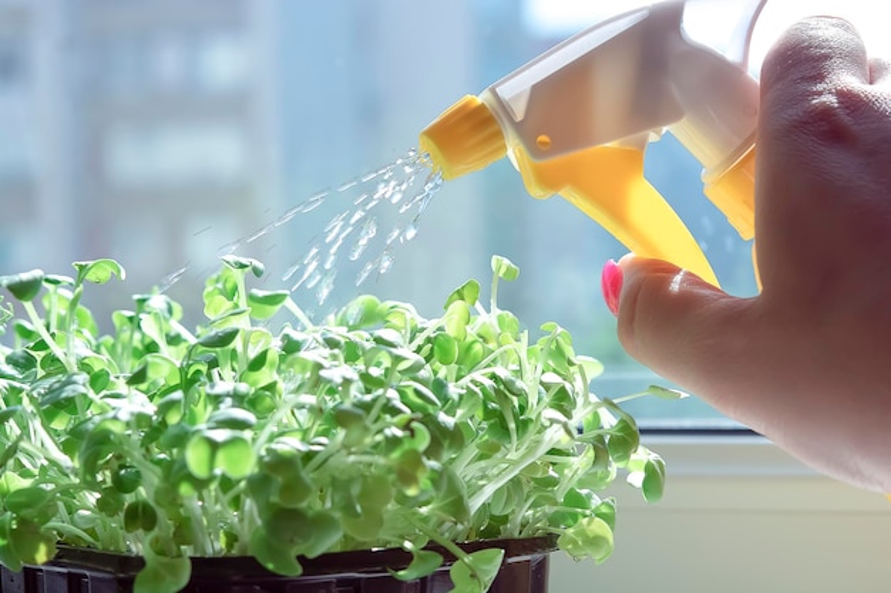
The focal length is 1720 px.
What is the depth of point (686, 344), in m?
0.39
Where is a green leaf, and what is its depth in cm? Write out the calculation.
Position in the image: (588, 539)
Endpoints: (557, 542), (612, 538)
Apparent size = sqrt((612 - 557)^2 + (542 - 538)^2) = 55 px
Real size: about 1.3 cm
Depth = focal length * real size / apparent size = 1720 * 1.3 / 55 = 40.7 cm
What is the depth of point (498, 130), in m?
0.42
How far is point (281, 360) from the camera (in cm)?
40.4
